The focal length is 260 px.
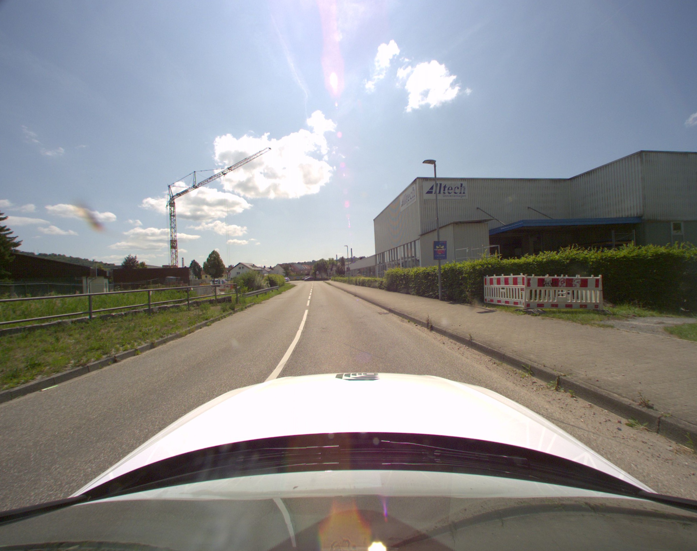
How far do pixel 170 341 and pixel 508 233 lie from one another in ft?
81.0

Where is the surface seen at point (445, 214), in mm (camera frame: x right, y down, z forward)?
(7815, -4932, 22072)

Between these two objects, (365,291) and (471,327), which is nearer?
(471,327)

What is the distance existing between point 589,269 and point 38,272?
5494 centimetres

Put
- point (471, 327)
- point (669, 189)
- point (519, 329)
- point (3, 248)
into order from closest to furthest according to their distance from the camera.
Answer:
point (519, 329) → point (471, 327) → point (669, 189) → point (3, 248)

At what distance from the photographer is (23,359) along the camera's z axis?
5.14 m

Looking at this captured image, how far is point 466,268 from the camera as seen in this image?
10625mm

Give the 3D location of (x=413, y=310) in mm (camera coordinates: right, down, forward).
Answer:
(2240, 1361, 9760)

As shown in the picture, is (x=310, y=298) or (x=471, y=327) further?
(x=310, y=298)

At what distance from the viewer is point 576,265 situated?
30.9ft

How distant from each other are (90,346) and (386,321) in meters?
7.63

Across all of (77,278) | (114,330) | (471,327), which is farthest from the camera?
(77,278)

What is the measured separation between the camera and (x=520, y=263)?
31.9 ft

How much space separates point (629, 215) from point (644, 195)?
1523 mm

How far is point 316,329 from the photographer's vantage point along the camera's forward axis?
757cm

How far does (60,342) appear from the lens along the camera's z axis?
592cm

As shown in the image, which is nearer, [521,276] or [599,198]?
[521,276]

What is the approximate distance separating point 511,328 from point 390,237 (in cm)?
2504

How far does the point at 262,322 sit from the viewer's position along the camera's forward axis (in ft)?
30.4

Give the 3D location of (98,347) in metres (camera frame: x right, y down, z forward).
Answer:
(-5.76, 1.64, 5.91)

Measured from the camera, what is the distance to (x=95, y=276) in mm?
38036

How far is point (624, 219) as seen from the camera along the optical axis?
18.6 m

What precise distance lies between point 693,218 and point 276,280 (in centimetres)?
4067
